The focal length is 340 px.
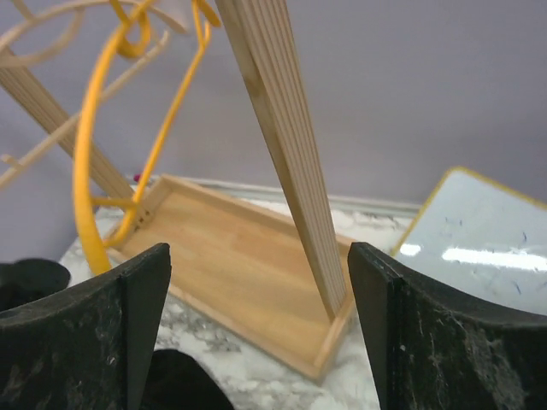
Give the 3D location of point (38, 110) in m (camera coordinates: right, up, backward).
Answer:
(-0.398, 0.161, -0.557)

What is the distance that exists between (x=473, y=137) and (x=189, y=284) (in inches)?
22.66

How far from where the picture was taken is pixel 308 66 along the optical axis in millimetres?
526

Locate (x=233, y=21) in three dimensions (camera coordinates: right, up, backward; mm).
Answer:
(-23, 105, -189)

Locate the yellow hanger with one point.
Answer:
(85, 172)

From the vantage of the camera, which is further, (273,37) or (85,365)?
(273,37)

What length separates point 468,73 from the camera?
0.449 m

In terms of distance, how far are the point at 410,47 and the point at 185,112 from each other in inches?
17.72

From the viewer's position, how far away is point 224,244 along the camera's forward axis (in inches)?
28.53

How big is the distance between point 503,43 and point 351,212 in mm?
387

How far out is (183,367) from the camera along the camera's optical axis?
0.557m

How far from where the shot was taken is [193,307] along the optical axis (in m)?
0.600

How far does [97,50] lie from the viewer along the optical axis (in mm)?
645

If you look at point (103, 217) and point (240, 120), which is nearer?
point (240, 120)

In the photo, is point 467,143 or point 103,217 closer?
point 467,143

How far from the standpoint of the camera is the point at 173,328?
63.7cm

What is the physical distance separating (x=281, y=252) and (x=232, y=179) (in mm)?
263

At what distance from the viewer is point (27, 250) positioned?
0.795 meters
